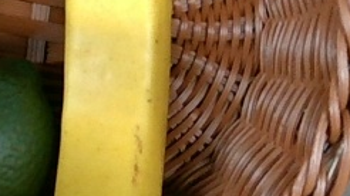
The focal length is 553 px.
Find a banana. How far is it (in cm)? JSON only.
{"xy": [112, 34], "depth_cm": 18.6}
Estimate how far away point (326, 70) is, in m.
0.169
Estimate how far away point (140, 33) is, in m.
0.186
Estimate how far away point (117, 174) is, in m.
0.177
